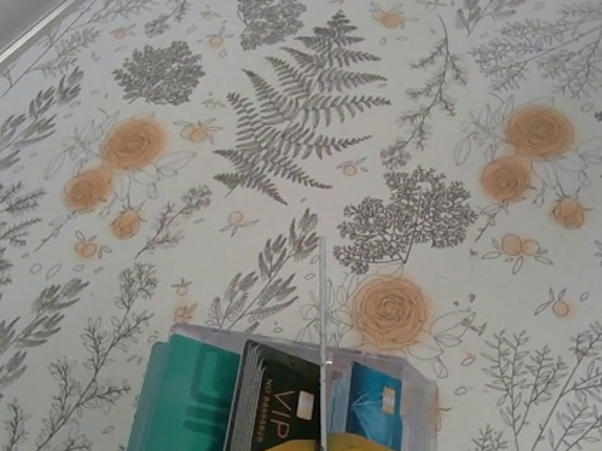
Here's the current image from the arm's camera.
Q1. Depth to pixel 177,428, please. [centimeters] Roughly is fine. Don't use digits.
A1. Twenty-one centimetres

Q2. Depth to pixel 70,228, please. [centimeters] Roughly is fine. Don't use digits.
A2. Thirty-four centimetres

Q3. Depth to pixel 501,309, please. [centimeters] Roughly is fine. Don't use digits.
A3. Twenty-nine centimetres

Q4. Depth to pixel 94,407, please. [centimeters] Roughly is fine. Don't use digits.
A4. Twenty-eight centimetres

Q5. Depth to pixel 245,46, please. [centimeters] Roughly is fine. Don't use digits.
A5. Thirty-nine centimetres

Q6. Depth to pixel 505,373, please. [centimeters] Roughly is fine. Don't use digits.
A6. Twenty-seven centimetres

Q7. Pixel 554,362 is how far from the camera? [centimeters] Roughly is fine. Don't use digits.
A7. Twenty-seven centimetres

